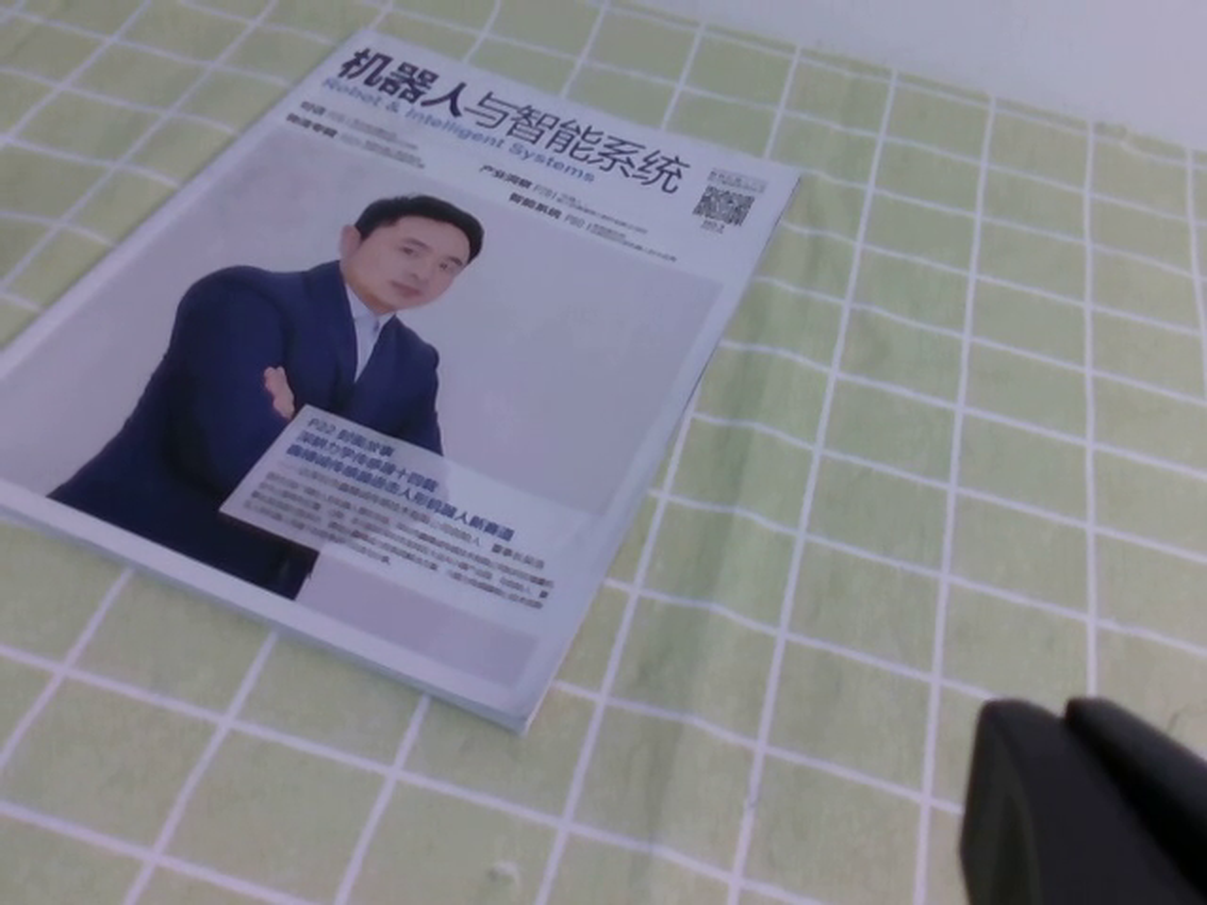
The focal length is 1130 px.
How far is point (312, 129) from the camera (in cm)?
48.6
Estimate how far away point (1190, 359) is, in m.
0.47
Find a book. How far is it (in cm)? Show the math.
Pixel: (366, 396)
Opposite edges: (135, 230), (665, 454)
Size in the image = √((665 - 135)² + (454 - 230)²) = 575 px
Real size ≈ 21.9 cm
Distance = focal length × real size / size in the image = 1130 × 21.9 / 575 = 43.0 cm
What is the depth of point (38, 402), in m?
0.38
